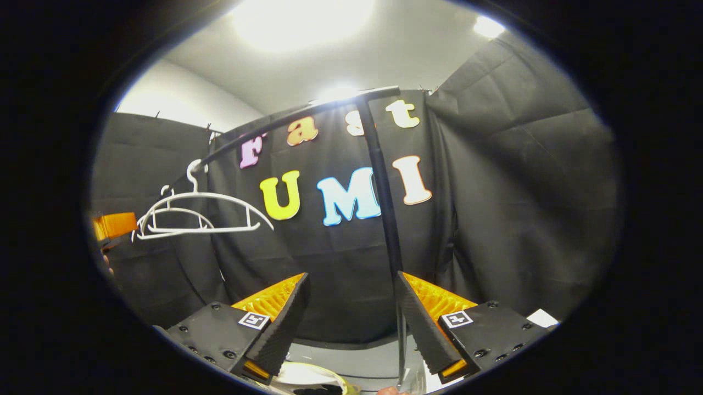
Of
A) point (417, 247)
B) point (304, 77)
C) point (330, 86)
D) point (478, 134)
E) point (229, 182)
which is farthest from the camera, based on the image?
point (330, 86)

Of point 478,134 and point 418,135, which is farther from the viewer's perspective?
point 418,135

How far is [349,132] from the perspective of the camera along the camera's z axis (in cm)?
98.1

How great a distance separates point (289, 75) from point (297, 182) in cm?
199.0

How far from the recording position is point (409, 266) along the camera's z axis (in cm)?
86.7

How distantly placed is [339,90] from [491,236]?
2723mm

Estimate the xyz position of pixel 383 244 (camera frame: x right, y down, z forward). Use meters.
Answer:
(0.163, 0.260, 0.895)

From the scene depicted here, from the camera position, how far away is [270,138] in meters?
1.066

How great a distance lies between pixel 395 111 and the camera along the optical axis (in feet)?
3.119

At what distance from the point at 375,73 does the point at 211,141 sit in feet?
7.165

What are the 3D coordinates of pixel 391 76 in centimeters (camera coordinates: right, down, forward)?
(54.1, -199.7, 183.2)

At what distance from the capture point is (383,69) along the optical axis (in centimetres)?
170.4

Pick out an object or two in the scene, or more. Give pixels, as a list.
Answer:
- laundry hamper [322, 377]

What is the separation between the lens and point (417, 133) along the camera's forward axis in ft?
2.968

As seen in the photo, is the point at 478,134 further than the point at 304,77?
No

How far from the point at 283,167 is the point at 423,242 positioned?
38.05 inches

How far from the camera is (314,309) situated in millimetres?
882

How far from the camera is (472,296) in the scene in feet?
2.165
